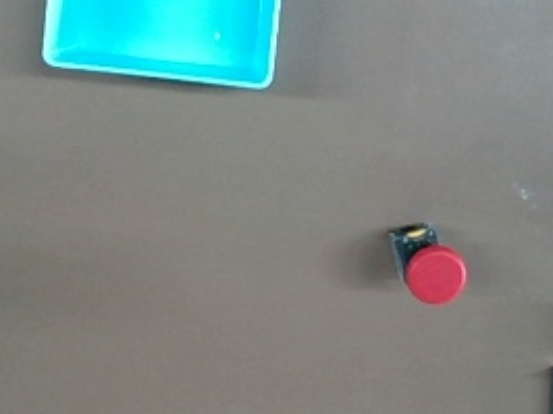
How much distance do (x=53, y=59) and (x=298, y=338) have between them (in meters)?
0.27

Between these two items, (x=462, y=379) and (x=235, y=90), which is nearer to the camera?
(x=235, y=90)

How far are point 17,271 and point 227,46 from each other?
223 millimetres

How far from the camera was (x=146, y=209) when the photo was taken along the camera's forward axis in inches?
22.87

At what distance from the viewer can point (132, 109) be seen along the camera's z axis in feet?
1.86

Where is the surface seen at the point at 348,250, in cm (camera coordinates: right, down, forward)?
(5.2, 3.1, 59.7)

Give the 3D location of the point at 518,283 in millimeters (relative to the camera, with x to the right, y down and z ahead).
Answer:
(178, 56, 610)

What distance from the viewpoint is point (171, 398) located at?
0.61 metres

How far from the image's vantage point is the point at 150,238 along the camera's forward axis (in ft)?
1.92

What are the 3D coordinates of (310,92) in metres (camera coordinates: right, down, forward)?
(0.024, -0.082, 0.573)

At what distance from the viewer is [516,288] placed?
0.61m

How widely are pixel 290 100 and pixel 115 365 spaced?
0.23 meters

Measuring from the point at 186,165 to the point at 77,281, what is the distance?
11.7cm

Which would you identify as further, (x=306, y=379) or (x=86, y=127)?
(x=306, y=379)

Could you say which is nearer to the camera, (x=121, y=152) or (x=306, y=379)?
(x=121, y=152)

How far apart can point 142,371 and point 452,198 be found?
261 millimetres

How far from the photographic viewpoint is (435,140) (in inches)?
23.05

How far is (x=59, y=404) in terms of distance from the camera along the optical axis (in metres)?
0.60

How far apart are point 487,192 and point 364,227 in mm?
93

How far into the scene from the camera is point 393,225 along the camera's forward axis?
0.60 metres

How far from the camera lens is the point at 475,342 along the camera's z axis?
2.022 feet
